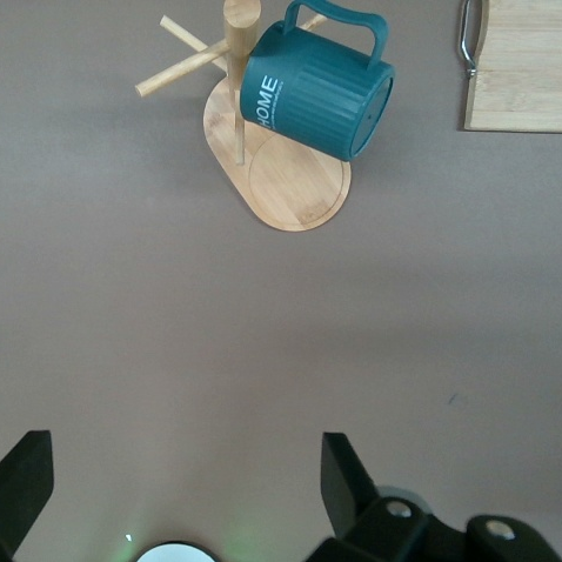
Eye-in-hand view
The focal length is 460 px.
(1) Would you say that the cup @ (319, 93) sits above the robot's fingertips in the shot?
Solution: yes
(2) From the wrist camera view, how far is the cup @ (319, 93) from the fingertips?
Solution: around 28.2 cm
